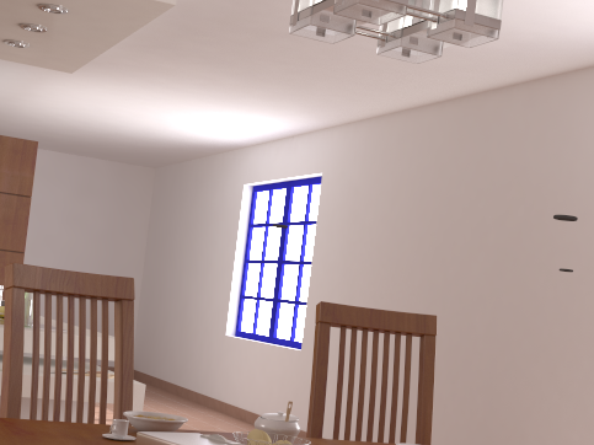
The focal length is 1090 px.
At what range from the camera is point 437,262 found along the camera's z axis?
6977 mm

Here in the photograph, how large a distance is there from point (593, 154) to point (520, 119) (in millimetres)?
735

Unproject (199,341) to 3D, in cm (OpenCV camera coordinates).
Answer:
(-97, 119, 1084)

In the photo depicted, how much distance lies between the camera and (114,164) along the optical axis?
1289 centimetres

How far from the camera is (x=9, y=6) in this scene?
553cm

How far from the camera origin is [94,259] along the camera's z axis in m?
12.8

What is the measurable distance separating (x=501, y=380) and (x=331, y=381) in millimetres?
2155

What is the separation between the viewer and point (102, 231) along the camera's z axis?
42.0ft

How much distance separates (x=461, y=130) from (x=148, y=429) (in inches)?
197

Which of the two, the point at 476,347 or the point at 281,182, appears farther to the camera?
the point at 281,182

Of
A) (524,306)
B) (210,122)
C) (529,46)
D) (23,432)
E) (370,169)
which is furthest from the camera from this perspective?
(210,122)

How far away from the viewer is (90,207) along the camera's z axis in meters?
12.8

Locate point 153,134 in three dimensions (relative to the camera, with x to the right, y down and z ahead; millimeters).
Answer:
(-1346, -817, 10310)

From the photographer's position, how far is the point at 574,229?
18.9 feet

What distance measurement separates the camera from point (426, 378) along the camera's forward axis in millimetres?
2878

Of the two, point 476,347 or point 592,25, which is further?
point 476,347

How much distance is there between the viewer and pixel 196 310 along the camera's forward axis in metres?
11.1

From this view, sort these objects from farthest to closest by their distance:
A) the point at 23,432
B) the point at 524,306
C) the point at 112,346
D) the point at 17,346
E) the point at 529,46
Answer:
the point at 524,306 > the point at 529,46 > the point at 112,346 > the point at 17,346 > the point at 23,432

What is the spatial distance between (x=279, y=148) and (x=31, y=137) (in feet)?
10.7

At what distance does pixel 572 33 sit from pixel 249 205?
541cm

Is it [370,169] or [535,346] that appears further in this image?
[370,169]

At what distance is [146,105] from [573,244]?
412 centimetres

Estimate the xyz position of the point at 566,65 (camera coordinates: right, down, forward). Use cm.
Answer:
(144, -83, 589)
